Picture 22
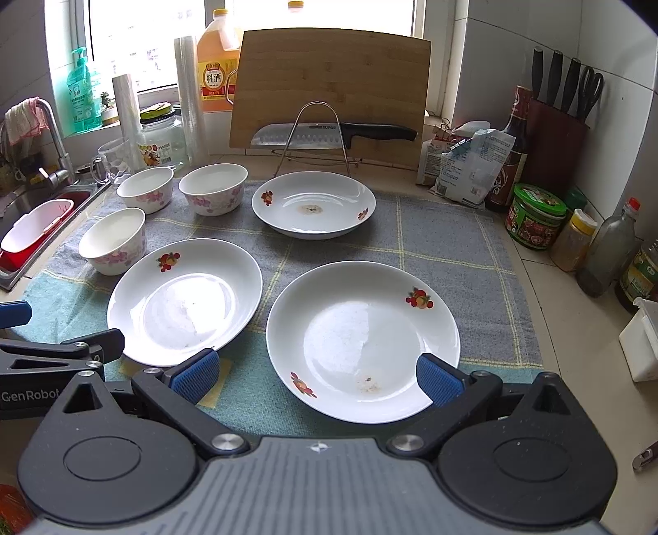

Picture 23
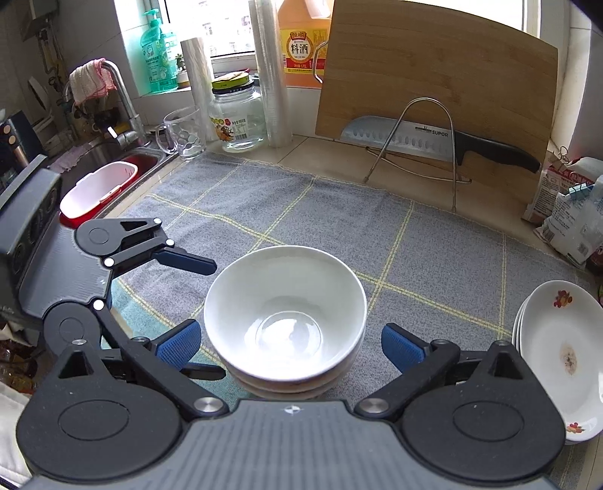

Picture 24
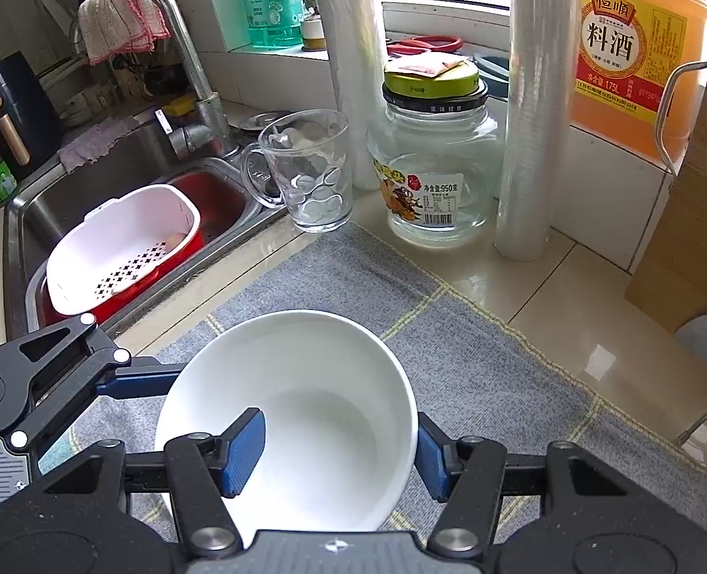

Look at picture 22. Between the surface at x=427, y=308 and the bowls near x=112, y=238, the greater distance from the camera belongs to the bowls near x=112, y=238.
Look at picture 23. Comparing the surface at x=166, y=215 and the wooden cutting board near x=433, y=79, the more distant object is the surface at x=166, y=215.
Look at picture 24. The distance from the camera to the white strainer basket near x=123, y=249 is five hundred nine millimetres.
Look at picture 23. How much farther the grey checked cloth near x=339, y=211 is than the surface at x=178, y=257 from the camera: one hundred forty millimetres.
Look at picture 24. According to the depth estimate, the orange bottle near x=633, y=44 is two hundred five millimetres from the camera.
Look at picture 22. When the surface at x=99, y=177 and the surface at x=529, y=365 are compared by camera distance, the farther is the surface at x=99, y=177.
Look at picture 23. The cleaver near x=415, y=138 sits three hundred forty millimetres from the camera.
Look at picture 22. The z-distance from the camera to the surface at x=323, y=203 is four hundred seventy-seven millimetres.
